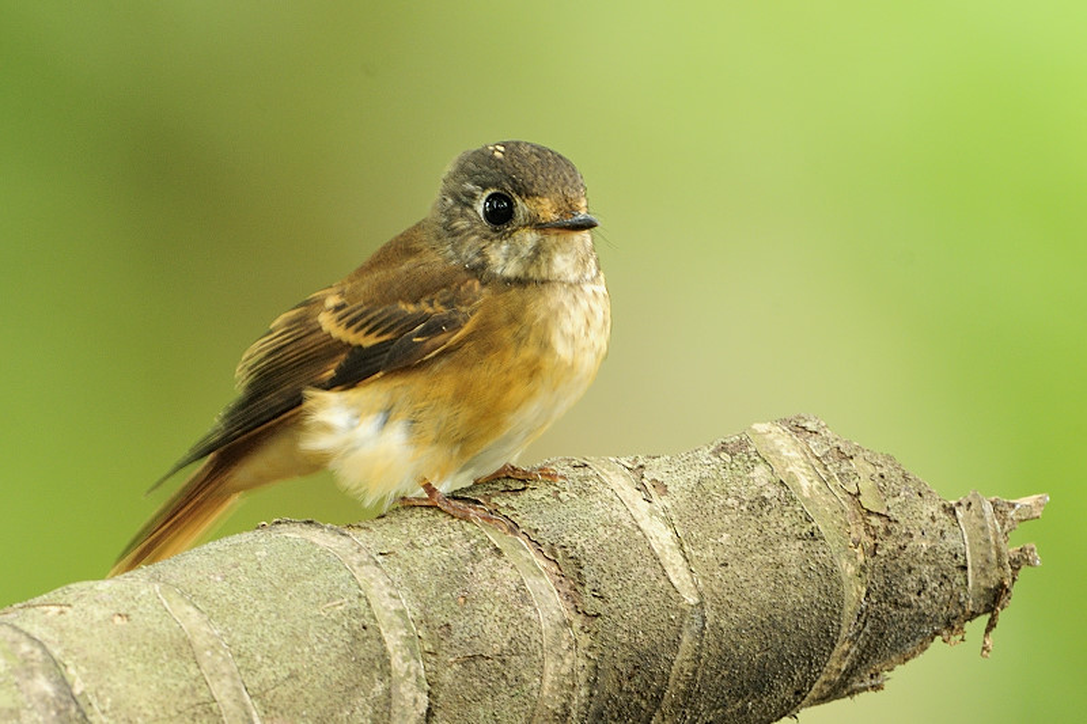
Input: Distance of the small brown bird at (416, 353) from the lens?
a: 147 mm b: 291 mm
Output: b
Input: Checking: how far is the surface at (401, 261) from my camera right now?
a: 172 mm b: 93 mm c: 316 mm
Output: c
Input: How far does the camera sit from the surface at (283, 558)?
a: 52 mm b: 224 mm c: 108 mm
Output: b
Input: Estimate the camera's range to the surface at (761, 477).
a: 252 mm b: 161 mm
Output: a
Input: Measure the small brown bird at (416, 353) to the surface at (401, 261), straight line.
Output: 30 mm
Input: Determine whether the surface at (935, 621) is located at a distance greater than 400 mm from the camera.
a: Yes b: No
Output: b
